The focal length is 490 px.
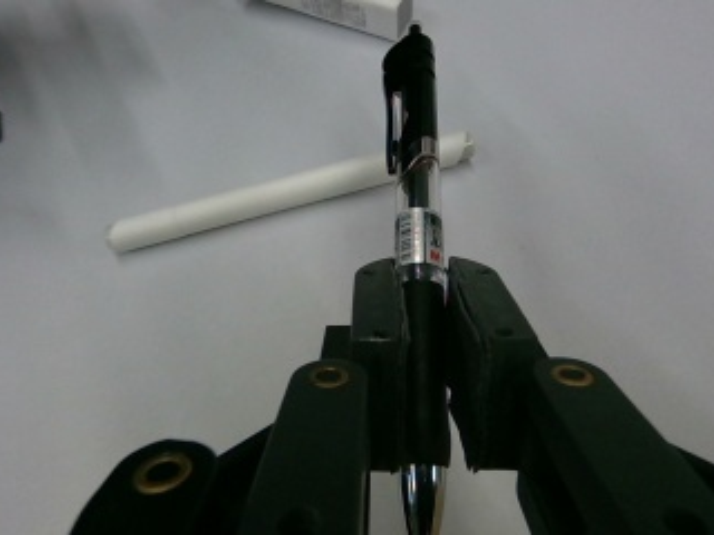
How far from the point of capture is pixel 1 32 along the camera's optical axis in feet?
0.871

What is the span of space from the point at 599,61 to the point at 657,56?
0.084 feet

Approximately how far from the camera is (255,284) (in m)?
0.181

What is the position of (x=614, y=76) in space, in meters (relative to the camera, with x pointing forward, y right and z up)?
(0.207, 0.113, 0.084)

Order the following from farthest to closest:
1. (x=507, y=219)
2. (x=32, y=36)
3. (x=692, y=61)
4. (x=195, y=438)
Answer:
1. (x=32, y=36)
2. (x=692, y=61)
3. (x=507, y=219)
4. (x=195, y=438)

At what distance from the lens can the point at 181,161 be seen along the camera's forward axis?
21.2 cm

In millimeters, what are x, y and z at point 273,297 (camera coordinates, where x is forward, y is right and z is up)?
(178, -30, -11)

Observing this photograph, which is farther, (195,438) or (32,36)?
(32,36)

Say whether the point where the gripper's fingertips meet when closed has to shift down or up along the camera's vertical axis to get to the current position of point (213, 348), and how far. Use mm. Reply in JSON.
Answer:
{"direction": "down", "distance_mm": 22}

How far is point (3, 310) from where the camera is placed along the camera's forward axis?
0.188m

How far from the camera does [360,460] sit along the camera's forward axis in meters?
0.055

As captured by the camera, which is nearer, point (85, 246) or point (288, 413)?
point (288, 413)

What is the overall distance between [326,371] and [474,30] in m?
0.212

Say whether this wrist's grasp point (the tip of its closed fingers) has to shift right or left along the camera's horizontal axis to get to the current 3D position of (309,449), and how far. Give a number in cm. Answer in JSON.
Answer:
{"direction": "left", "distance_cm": 2.0}

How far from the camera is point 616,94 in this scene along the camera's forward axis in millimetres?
202

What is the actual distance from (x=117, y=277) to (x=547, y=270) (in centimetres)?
16.1

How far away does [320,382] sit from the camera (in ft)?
0.228

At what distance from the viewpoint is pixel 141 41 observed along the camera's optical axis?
251 mm

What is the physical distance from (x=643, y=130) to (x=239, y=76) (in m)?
0.180

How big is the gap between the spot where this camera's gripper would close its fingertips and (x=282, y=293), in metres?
0.078

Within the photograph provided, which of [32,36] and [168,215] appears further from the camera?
[32,36]

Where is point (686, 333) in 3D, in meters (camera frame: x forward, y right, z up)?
(0.155, 0.109, -0.022)

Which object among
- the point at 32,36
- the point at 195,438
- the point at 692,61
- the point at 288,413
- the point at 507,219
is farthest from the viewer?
the point at 32,36

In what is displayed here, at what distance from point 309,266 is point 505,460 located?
0.119m

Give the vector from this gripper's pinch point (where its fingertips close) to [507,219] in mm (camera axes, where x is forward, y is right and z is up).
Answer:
(69, 43, 25)

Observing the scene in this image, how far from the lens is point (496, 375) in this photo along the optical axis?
72mm

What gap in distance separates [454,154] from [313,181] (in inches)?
2.17
